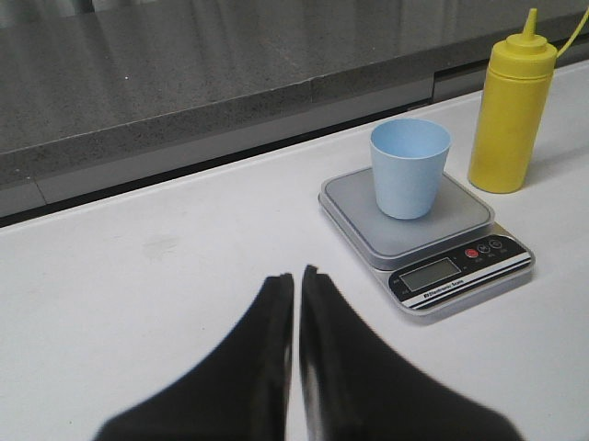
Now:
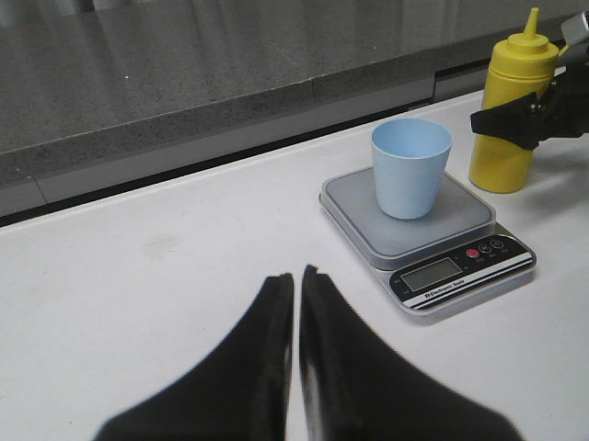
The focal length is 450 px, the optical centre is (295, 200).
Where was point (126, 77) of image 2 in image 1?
[126, 78]
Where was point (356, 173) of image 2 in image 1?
[355, 173]
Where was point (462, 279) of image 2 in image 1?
[461, 279]
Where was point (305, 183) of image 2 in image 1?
[304, 183]
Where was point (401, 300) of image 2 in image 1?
[400, 300]
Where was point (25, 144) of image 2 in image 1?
[25, 145]
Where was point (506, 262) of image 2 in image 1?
[505, 262]
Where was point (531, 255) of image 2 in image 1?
[530, 255]
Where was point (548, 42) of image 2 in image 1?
[546, 43]
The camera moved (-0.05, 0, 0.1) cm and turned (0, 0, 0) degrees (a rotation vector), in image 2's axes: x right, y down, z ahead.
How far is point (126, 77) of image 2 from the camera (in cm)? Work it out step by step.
In image 1: (126, 78)
Lens distortion: small
With the camera's turn undone = (126, 78) rotated by (0, 0, 0) degrees = (126, 78)
Parallax in y = 78 − 77 = 1 px, too small to triangulate
Depth ≈ 67.1 cm
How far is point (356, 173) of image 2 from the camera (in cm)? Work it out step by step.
In image 1: (355, 173)
Lens distortion: small
With the camera's turn undone = (355, 173) rotated by (0, 0, 0) degrees = (355, 173)
Parallax in x = 355 − 356 = -1 px, too small to triangulate
Depth ≈ 53.2 cm
